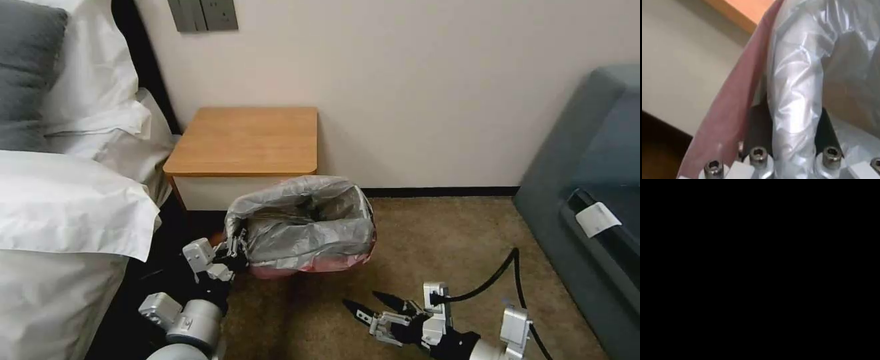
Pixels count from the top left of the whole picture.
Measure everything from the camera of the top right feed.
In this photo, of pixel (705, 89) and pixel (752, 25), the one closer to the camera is pixel (752, 25).
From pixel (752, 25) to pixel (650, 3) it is 11.3 cm.
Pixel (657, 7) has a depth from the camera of 24.7 cm.
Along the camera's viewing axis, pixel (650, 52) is 26.4 cm out.
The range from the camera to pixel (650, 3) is 24.4 cm.
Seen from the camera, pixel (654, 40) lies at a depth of 26.0 cm.
